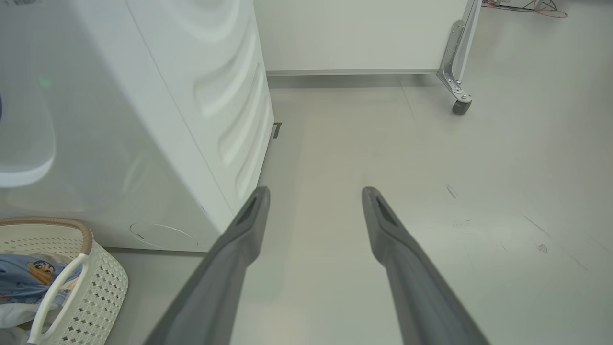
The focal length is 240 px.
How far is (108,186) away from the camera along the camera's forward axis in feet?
0.985

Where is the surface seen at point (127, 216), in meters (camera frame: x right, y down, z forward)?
(-0.273, 0.042, 0.358)

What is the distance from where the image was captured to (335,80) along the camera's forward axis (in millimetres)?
996

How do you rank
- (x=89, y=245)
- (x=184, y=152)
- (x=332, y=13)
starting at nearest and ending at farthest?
(x=184, y=152) < (x=89, y=245) < (x=332, y=13)

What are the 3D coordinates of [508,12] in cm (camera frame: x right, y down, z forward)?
(158.2, -137.7, 173.1)

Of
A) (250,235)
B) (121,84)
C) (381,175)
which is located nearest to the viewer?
(250,235)

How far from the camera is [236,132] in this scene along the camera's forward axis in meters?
0.450

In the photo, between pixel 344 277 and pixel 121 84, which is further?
pixel 344 277

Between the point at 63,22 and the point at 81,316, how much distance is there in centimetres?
37.2

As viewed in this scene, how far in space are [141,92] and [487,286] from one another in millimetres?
572

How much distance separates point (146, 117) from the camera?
225mm

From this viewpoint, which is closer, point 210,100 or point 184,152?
point 184,152

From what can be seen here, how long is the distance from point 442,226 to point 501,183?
22.3 centimetres

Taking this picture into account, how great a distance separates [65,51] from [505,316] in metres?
0.634

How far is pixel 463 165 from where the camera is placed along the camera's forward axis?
61.0 centimetres

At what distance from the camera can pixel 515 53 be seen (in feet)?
3.642

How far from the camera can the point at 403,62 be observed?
84.6 cm

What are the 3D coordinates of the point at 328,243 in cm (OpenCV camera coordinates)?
(4.8, 11.0, 48.2)

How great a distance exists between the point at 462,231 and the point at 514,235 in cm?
10.1

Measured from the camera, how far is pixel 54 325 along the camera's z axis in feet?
0.900

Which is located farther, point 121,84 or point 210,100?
point 210,100

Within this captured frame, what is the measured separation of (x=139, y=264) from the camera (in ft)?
1.539

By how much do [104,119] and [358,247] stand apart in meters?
0.432
